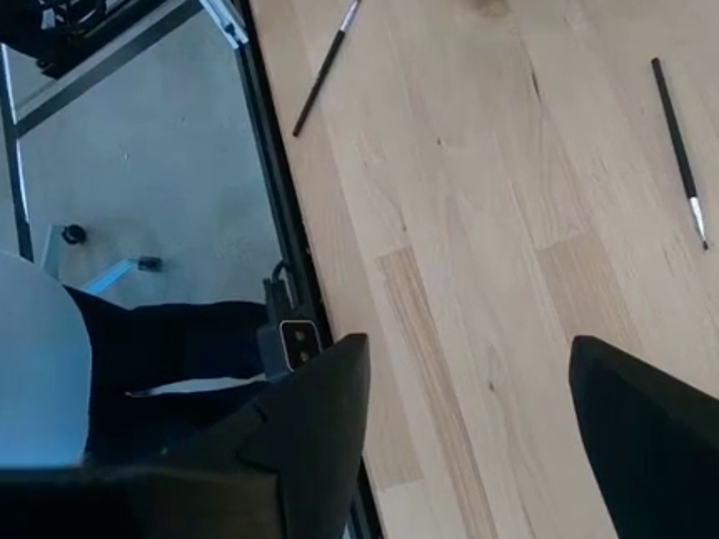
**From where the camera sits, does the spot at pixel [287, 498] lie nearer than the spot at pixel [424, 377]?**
Yes

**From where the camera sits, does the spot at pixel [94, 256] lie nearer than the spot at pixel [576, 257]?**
No

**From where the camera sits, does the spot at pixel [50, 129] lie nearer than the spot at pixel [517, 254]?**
No

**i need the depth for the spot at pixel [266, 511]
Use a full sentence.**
The range from the camera to the spot at pixel [266, 511] is 5.7 cm.

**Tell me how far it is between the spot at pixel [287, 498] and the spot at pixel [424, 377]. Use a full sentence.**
The actual distance between the spot at pixel [287, 498] and the spot at pixel [424, 377] is close to 37.6 cm.

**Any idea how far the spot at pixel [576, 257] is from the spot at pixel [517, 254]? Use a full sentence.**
Measured point to point, the spot at pixel [576, 257] and the spot at pixel [517, 254] are 4.3 cm apart.

